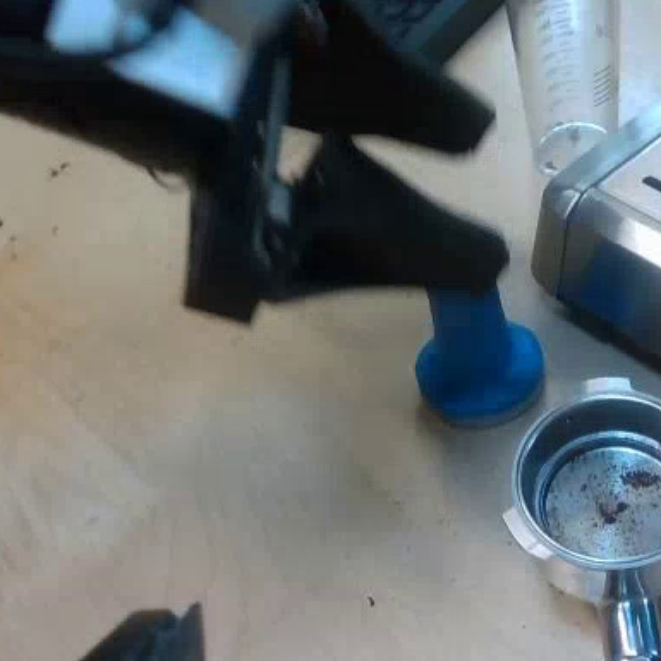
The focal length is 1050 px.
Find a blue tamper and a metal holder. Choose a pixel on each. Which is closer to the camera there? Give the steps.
Blue tamper: at (476, 366), depth ≈ 39.8 cm
Metal holder: at (617, 495), depth ≈ 32.5 cm
Depths: 32.5 < 39.8
Closer: metal holder
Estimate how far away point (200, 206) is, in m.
0.30
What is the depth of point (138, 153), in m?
0.29
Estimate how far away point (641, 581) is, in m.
0.30
